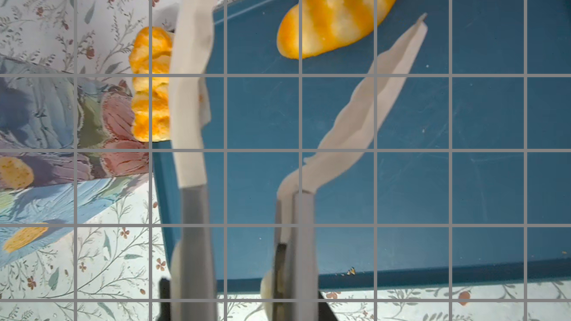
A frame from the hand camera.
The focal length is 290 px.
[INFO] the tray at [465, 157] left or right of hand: right
